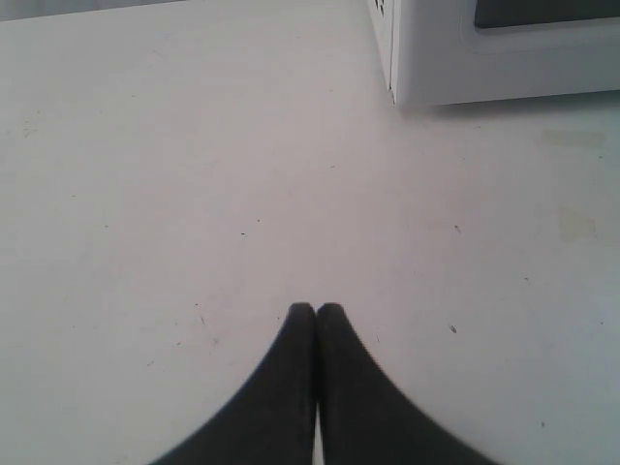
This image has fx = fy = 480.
Input: Which of these two is further from the camera: the point at (x=608, y=274), the point at (x=334, y=57)?
a. the point at (x=608, y=274)
b. the point at (x=334, y=57)
Output: b.
Input: Which of these two is further from the camera: the point at (x=126, y=280), the point at (x=216, y=37)?
a. the point at (x=216, y=37)
b. the point at (x=126, y=280)
Output: a.
Input: Which of these two is further from the camera: the point at (x=38, y=184), the point at (x=112, y=307)?
a. the point at (x=112, y=307)
b. the point at (x=38, y=184)
Output: b.
Input: depth from camera for the point at (x=42, y=79)
a. 79.3 centimetres
b. 121.1 centimetres
c. 51.9 centimetres
Output: c.
Input: Give me the direct distance from the point at (x=608, y=274) to the point at (x=126, y=280).
a. 28.0 centimetres
b. 18.2 centimetres
Output: a.
